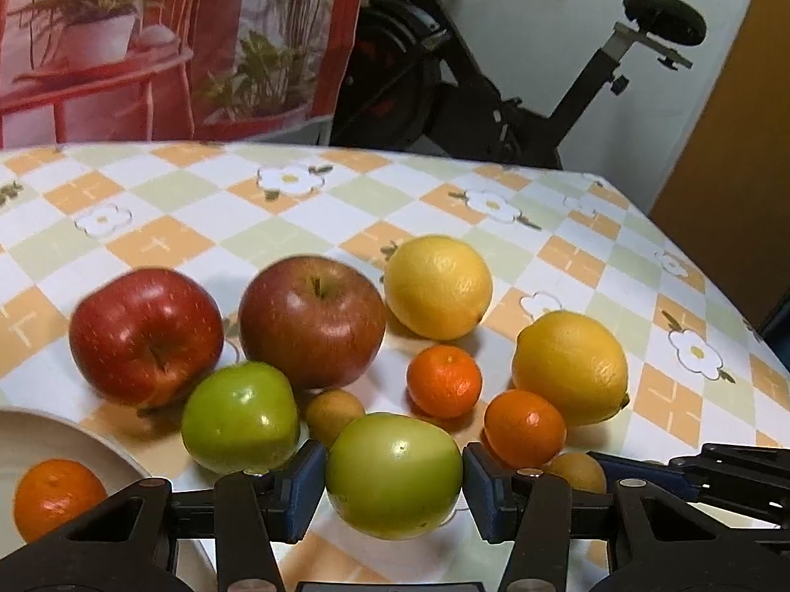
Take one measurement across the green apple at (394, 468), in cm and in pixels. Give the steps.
True span ≈ 4.1 cm
Endpoints: (383, 539), (403, 415)
Span in pixels = √((403 - 383)² + (539 - 415)²) = 126 px
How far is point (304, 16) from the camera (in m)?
0.921
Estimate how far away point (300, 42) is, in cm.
96.9
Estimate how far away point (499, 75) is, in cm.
127.6
